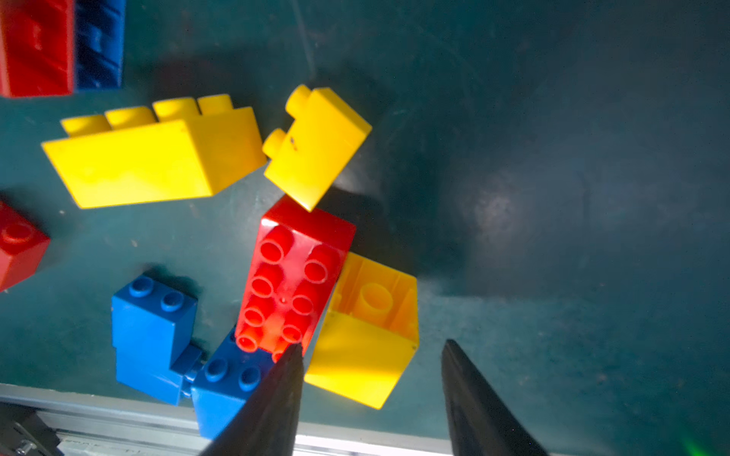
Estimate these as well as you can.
Were the photo printed and hung upside down on a wall, which of the red oblong lego near column 292, row 276 or the small yellow brick near column 316, row 145 would be seen nearer the floor? the small yellow brick
Scanning this photo from bottom to top, which do you reach first, the small yellow lego near column 367, row 335 or the small yellow brick near column 316, row 145? the small yellow lego
Scanning the image column by column from right to left, which do you reach first, the red oblong lego near column 292, row 276 or the yellow oblong brick near column 158, row 158? the red oblong lego
If I drag the red oblong lego near column 292, row 276 straight toward the yellow oblong brick near column 158, row 158, which way does it move in the image, left or right? left
